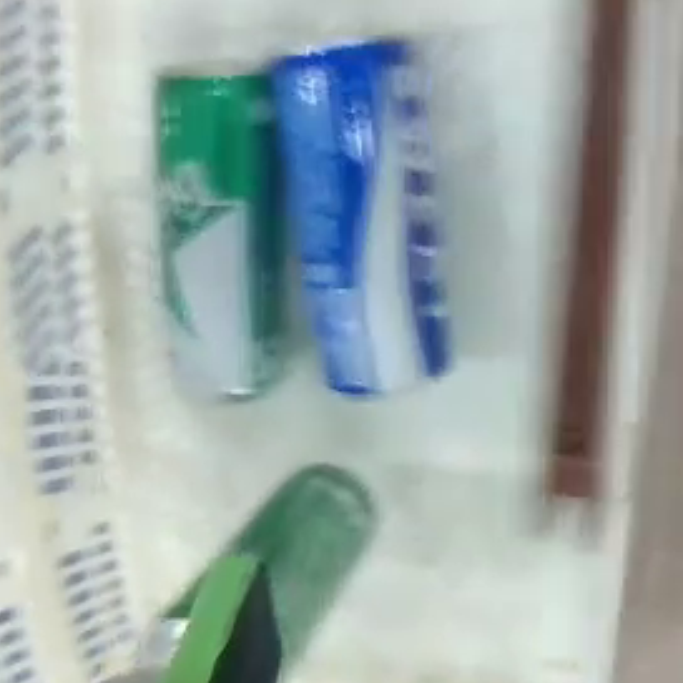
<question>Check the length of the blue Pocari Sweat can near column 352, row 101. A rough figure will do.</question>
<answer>12 cm.</answer>
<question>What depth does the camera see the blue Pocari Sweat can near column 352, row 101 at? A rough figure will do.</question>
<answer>30 cm.</answer>
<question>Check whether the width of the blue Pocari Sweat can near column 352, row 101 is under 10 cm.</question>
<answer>Yes.</answer>
